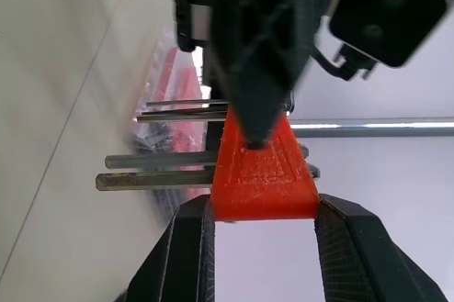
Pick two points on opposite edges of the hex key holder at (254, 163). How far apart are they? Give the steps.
Physical size ≈ 2.4 cm
Endpoints: (217, 165), (306, 162)
Size in pixels = √((306 - 217)² + (165 - 162)²) = 89 px
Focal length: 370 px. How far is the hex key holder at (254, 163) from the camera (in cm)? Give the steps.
Distance = focal length · physical size / size in pixels = 370 · 2.4 / 89 = 10.0 cm
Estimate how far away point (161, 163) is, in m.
0.12
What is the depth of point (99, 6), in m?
0.37
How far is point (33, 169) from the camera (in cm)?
26.6
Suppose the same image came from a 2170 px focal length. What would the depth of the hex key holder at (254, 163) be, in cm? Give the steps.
Distance = focal length · physical size / size in pixels = 2170 · 2.4 / 89 = 58.5 cm
